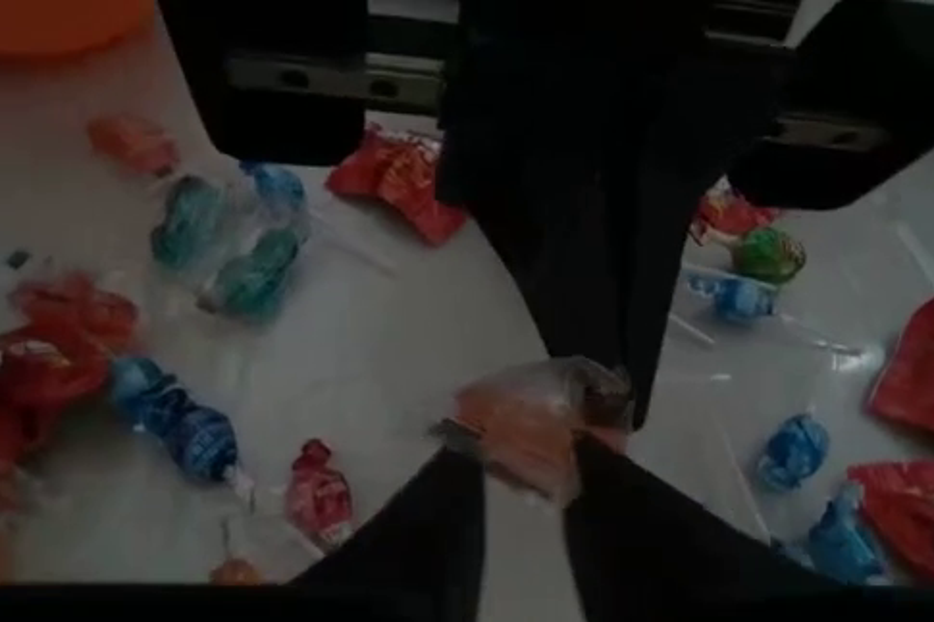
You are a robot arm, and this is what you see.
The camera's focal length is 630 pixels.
**Question:** Give an estimate of the overall length of the candy at (798,445).
**Answer:** 31mm

